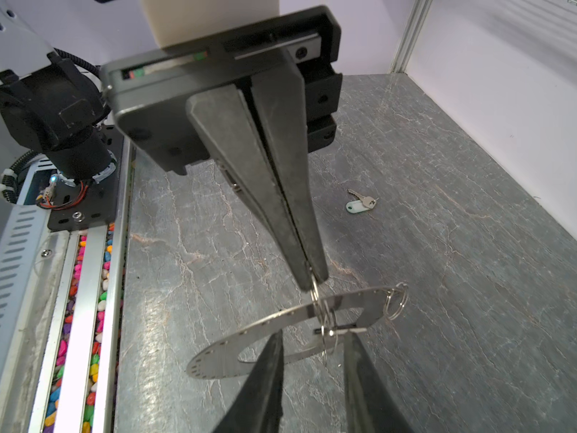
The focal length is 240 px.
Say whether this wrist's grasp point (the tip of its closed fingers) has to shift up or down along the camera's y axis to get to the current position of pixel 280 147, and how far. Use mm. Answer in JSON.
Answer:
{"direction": "up", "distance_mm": 72}

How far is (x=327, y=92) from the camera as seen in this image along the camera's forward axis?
126 millimetres

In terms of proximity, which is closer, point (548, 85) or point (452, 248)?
point (452, 248)

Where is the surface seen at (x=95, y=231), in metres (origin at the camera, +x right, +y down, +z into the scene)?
(-0.256, 0.018, 0.355)

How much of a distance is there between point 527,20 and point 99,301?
0.833 meters

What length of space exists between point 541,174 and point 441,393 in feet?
1.538

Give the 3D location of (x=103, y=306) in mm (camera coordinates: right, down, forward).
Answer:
(-209, 95, 304)

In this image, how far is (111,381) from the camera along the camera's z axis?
0.268m

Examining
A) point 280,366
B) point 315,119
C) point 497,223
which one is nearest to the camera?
point 280,366

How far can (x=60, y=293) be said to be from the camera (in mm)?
309

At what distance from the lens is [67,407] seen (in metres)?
0.254

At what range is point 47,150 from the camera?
31.0cm

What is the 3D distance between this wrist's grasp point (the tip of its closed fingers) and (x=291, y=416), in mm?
206

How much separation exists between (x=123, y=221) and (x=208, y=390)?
0.241 m

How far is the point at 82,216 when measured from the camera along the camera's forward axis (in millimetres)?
351

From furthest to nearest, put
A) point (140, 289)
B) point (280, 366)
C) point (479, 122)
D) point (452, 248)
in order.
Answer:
point (479, 122)
point (452, 248)
point (140, 289)
point (280, 366)

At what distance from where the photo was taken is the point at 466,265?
1.142 ft

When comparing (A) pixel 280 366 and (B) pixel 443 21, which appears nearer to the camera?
(A) pixel 280 366

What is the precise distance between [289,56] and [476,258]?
0.410m

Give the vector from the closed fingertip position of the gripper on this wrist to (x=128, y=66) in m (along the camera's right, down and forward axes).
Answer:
(-0.070, -0.101, 0.003)

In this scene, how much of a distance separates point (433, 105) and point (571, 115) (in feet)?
0.901

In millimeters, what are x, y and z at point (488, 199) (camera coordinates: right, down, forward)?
(383, -30, 426)

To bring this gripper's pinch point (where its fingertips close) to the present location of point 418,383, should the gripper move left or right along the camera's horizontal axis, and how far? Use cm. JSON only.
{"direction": "right", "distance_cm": 13.7}

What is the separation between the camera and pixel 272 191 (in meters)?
0.093

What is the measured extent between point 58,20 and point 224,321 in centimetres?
63.7

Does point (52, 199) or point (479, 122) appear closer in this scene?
point (52, 199)

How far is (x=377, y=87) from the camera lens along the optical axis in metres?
0.636
